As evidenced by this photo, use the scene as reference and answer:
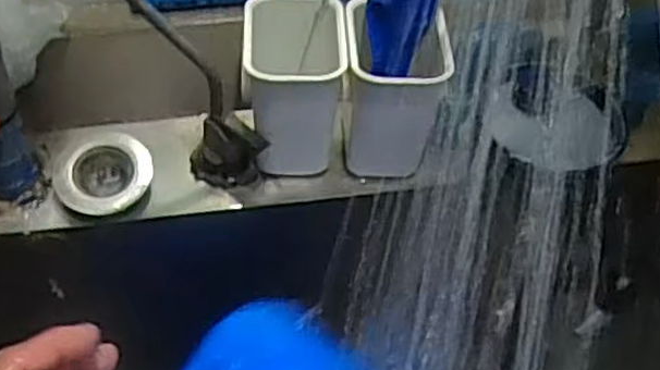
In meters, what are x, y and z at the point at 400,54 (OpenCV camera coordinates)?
(0.053, -0.099, 0.608)

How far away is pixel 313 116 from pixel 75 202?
0.188 metres

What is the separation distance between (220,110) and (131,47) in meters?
0.111

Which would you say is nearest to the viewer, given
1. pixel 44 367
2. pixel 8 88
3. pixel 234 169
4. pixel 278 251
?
pixel 44 367

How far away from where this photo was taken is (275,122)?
595 mm

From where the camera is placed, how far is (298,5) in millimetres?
606

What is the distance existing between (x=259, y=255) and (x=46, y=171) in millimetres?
203

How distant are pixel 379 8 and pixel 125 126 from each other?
0.760 ft

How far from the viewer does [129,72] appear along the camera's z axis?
25.98 inches

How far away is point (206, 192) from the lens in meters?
0.632

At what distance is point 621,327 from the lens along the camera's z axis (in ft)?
3.320

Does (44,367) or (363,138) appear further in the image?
(363,138)

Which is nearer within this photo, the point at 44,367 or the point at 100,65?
the point at 44,367

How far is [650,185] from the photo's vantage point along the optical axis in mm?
965

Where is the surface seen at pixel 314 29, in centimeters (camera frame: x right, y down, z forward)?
(-1.2, -11.9, 61.4)

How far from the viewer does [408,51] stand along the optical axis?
60.9 centimetres

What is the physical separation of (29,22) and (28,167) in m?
0.108

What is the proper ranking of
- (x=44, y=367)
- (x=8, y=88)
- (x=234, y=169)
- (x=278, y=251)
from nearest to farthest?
(x=44, y=367)
(x=8, y=88)
(x=234, y=169)
(x=278, y=251)

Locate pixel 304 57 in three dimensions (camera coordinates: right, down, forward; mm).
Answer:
(-20, -100, 623)

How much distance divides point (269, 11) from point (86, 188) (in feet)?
0.641

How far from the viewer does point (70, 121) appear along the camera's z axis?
25.43 inches

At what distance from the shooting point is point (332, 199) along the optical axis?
64.6cm

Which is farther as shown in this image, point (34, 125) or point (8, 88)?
point (34, 125)
